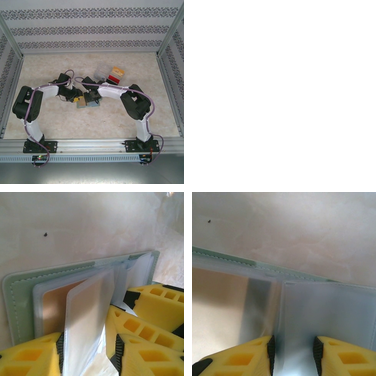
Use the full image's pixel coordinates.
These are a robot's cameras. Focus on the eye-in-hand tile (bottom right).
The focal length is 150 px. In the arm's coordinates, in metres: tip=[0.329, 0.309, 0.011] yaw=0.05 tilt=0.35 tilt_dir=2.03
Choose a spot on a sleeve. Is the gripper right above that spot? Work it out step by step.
Sleeve: pixel (333, 315)
Spot straight below the gripper: (296, 342)
Gap right in the image ≈ 0.022 m
Gap up in the image ≈ 0.020 m
Image right, in the arm's axes = (cos(yaw), sin(yaw)) = (cos(0.05), sin(0.05)) = (0.999, 0.050)
Image up, in the arm's axes = (-sin(yaw), cos(yaw)) = (-0.050, 0.999)
Move = gap right × image right + gap up × image up = 0.022 × (0.999, 0.050) + 0.020 × (-0.050, 0.999) = (0.021, 0.021) m
Goal = tip + move = (0.329, 0.309) + (0.021, 0.021) = (0.350, 0.330) m
Length of the move = √(0.021² + 0.021²) = 0.030 m
Lined up (within 0.02 m)? 0.030 ≥ 0.02, so no
